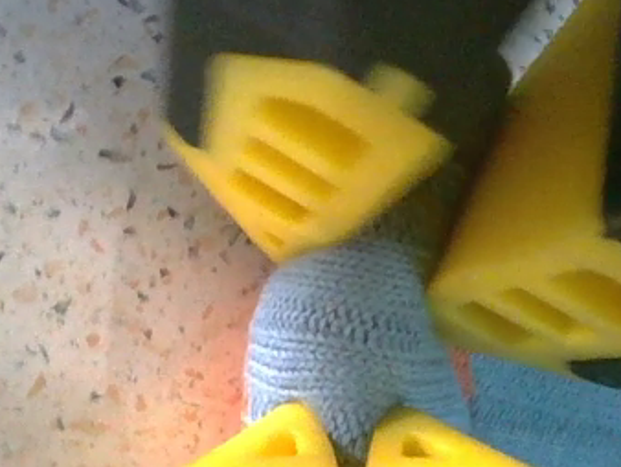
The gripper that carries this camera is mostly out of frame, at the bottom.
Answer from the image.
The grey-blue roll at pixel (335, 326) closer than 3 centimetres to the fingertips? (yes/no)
Yes
